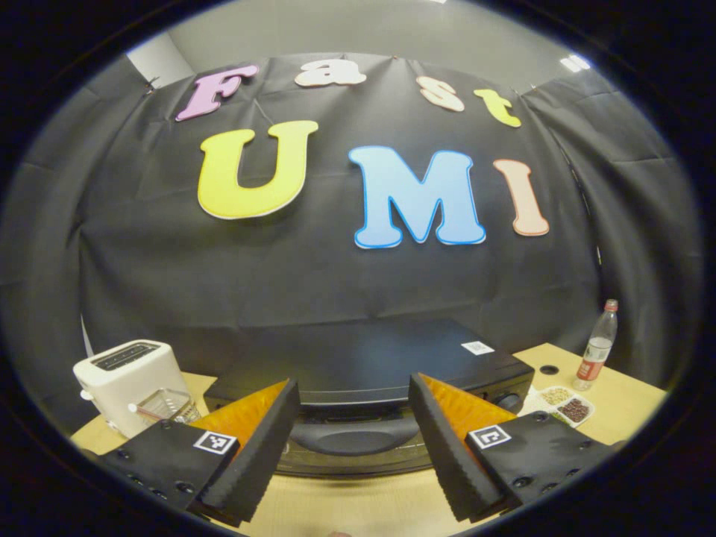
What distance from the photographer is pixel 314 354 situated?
29.5 centimetres

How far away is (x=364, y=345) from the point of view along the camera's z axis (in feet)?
1.05

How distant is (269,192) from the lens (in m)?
0.53

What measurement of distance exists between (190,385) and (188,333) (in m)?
0.16

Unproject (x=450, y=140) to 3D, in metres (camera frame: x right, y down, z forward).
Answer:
(0.308, -0.474, 0.632)

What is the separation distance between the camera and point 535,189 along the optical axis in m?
0.66

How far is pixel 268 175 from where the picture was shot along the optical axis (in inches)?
21.51

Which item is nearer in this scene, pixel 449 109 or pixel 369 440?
pixel 369 440

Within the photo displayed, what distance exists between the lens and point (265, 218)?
0.53 meters

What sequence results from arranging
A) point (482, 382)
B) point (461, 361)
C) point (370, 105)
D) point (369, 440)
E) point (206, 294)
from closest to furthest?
point (369, 440) → point (482, 382) → point (461, 361) → point (206, 294) → point (370, 105)

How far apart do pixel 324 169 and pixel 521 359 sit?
80.9cm

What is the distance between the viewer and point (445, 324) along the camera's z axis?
38.9cm

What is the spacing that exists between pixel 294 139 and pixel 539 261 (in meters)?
0.86

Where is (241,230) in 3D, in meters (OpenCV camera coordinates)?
(-0.278, -0.106, 0.515)

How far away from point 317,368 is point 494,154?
88.8cm

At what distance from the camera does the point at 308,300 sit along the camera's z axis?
0.54 m

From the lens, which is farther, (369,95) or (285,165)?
(369,95)

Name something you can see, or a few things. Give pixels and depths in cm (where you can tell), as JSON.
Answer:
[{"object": "curved door handle", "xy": [354, 435], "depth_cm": 15.1}, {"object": "small clear container", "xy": [167, 407]}, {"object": "black electric oven", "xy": [361, 366], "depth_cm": 25.3}, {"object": "white toaster", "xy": [130, 383]}, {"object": "dish", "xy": [565, 407]}]
